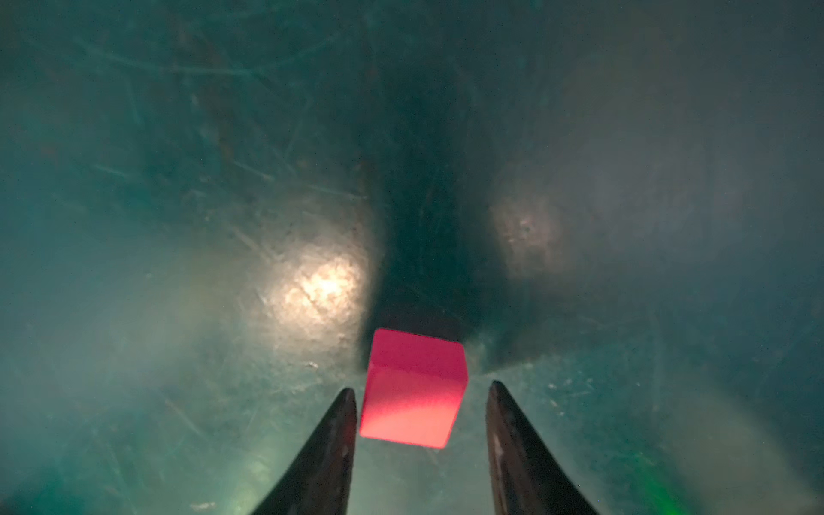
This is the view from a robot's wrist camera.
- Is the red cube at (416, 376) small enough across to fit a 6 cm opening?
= yes
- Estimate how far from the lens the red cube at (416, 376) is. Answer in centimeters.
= 8.5
